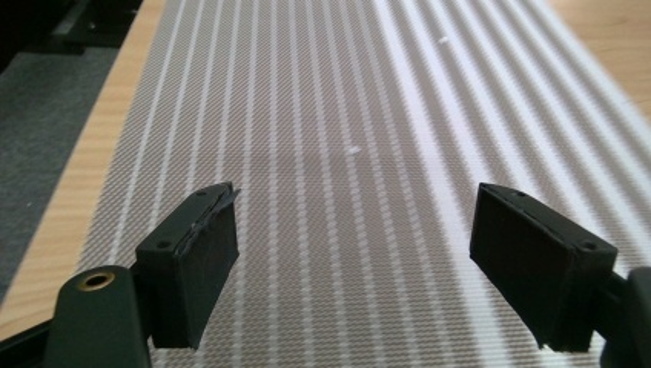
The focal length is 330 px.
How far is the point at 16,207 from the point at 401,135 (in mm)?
1013

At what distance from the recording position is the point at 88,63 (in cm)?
110.4

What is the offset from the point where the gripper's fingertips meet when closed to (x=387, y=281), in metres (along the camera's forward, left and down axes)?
(0.029, -0.016, 0.035)

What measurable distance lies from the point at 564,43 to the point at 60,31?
4.819ft

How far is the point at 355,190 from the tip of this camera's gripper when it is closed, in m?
0.052

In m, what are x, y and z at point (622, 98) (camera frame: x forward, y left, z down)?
(0.212, -0.192, -0.054)

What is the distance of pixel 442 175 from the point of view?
173 millimetres

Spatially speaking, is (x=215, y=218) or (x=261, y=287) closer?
(x=215, y=218)

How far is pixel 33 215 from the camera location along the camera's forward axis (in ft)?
2.626

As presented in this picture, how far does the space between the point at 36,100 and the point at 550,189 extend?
131.3cm

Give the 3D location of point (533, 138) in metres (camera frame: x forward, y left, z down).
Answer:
(0.190, -0.121, -0.026)

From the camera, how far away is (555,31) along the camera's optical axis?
9.83 inches

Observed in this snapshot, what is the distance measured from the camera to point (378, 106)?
0.197 meters

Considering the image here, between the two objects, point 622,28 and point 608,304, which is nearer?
point 608,304

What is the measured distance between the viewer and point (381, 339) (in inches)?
5.06

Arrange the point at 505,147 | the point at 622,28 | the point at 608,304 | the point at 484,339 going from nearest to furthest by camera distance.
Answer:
the point at 608,304
the point at 484,339
the point at 505,147
the point at 622,28

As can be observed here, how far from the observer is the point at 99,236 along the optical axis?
5.63 inches

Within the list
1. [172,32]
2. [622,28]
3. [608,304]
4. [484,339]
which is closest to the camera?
[608,304]

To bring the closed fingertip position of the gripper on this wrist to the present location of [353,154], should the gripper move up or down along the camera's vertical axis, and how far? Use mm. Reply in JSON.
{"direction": "up", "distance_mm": 22}

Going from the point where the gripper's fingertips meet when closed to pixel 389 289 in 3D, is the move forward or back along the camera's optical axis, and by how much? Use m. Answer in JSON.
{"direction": "forward", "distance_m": 0.027}

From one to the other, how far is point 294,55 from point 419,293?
162 millimetres

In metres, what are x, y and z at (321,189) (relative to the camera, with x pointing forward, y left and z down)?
(0.164, 0.001, 0.003)

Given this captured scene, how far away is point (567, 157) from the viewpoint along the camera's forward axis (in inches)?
7.23

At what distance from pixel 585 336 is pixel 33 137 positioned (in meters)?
1.229

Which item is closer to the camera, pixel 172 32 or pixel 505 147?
pixel 505 147

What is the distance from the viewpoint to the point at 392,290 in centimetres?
13.9

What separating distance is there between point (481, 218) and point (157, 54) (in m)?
0.208
